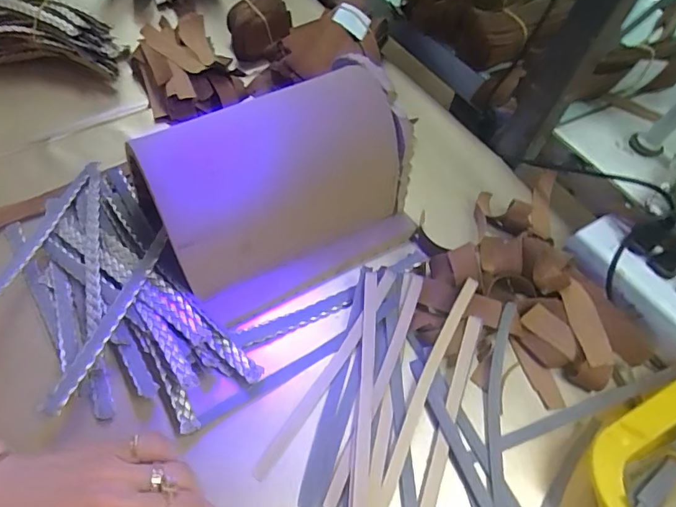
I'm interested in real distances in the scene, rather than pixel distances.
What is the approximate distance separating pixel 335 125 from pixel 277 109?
0.049 m

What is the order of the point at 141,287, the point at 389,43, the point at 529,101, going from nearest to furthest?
the point at 141,287, the point at 529,101, the point at 389,43

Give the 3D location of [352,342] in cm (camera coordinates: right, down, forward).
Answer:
(0.8, 6.6, 35.7)

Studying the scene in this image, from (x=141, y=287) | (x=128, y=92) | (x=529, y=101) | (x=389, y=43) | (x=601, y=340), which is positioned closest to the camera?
(x=141, y=287)

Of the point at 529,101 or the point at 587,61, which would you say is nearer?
the point at 587,61

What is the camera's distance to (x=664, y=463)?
1.061 feet

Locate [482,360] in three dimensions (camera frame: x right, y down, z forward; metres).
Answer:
(0.103, 0.078, 0.366)

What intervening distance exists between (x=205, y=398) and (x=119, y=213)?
17.0 centimetres

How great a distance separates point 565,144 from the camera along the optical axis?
18.19 inches

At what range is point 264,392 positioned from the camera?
33.2 cm

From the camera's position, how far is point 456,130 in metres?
0.519

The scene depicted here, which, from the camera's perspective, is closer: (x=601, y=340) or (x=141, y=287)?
(x=141, y=287)

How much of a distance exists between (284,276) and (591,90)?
0.335 metres

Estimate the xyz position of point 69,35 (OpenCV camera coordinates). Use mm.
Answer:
(-291, -236, 470)

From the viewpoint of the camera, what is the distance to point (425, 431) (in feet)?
1.090

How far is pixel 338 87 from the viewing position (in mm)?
362

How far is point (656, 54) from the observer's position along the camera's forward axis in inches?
18.43

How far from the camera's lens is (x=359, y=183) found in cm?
39.8

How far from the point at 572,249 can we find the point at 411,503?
0.238 metres

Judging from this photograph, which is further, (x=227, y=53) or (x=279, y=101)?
(x=227, y=53)

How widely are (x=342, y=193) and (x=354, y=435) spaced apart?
18.9 centimetres

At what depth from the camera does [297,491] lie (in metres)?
0.305
